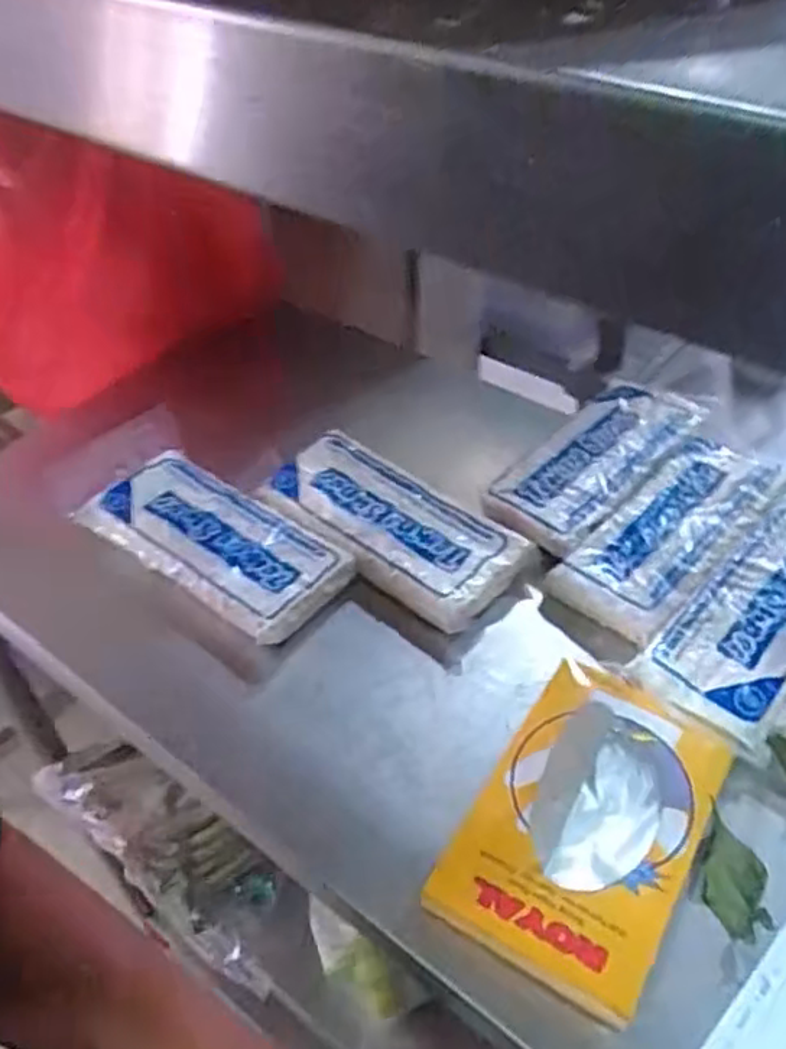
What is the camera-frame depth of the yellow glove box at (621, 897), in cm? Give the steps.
Edges: (673, 710), (517, 968)
True size across the line of sight ≈ 18.1 cm
Size in pixels = sqrt((673 - 517)^2 + (968 - 710)^2) = 301 px
Focal length ≈ 830 px
Depth = focal length * true size / size in pixels = 830 * 18.1 / 301 = 49.9 cm
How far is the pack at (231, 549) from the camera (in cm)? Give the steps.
Edges: (115, 481), (316, 615)
True size across the line of sight ≈ 19.1 cm
Size in pixels = sqrt((316 - 115)^2 + (615 - 481)^2) = 242 px
Depth = focal length * true size / size in pixels = 830 * 19.1 / 242 = 65.5 cm
